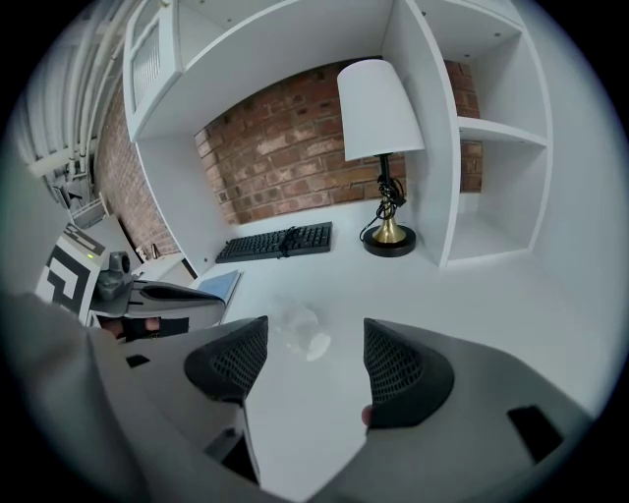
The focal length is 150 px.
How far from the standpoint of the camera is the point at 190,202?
16.84 inches

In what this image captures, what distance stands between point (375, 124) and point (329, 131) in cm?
27.9

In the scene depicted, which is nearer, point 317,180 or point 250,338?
point 250,338

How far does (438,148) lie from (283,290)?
39.0cm

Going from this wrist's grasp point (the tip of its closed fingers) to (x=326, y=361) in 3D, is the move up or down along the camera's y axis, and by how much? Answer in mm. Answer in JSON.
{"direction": "down", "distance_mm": 96}

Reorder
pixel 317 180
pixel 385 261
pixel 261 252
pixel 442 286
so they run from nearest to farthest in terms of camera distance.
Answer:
pixel 442 286, pixel 385 261, pixel 261 252, pixel 317 180

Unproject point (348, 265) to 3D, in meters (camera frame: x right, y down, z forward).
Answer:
(0.075, 0.037, 0.320)

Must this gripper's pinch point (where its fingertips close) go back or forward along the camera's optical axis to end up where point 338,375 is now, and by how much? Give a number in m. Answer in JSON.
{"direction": "forward", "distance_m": 0.043}

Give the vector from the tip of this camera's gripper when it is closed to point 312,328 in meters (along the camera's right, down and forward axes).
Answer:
(0.003, 0.072, 0.110)

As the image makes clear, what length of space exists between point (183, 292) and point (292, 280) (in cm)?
21.6

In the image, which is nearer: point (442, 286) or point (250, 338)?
point (250, 338)

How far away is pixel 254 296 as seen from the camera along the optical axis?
0.311 meters

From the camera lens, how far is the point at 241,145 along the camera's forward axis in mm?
466

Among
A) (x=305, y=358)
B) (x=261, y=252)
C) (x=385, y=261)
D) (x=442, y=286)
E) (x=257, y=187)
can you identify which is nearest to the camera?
(x=305, y=358)

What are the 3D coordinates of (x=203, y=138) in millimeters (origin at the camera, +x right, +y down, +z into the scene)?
(-474, -477, 462)

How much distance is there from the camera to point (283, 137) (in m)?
0.429

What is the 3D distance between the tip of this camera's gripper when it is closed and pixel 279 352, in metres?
0.140

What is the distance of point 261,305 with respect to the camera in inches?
11.15

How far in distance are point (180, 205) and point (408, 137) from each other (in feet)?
2.094

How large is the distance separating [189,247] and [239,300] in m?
0.310

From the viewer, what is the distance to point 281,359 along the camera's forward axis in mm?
183

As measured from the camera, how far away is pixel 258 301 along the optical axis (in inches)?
11.62

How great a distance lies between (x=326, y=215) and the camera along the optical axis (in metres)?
0.476

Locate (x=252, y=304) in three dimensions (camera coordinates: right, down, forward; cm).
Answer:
(-13.2, 11.8, 29.2)

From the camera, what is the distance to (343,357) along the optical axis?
0.552ft

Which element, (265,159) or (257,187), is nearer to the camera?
(265,159)

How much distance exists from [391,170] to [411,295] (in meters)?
0.401
